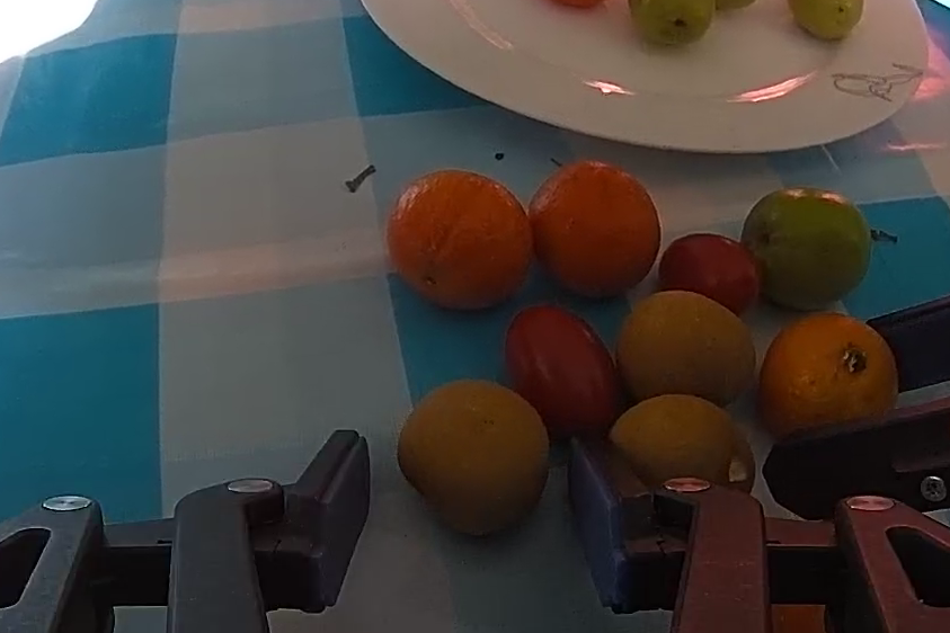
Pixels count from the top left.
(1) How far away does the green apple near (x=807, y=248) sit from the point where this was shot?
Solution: Approx. 7.3 in.
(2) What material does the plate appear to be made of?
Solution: Glazed ceramic, by appearance
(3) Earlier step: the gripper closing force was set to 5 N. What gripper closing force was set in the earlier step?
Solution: 5 N
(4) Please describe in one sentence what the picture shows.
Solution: Dark gripper jaws are positioned near an assortment of orange, red, green and yellow-brown fruits on a checked cloth, with a white plate holding more fruit behind them.
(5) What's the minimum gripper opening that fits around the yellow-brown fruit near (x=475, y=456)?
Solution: Approx. 1.1 in.
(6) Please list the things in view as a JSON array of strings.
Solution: ["orange fruits", "dark red oval fruits", "yellow-brown round fruits", "green fruits", "white plate", "checked tablecloth", "gripper jaws"]
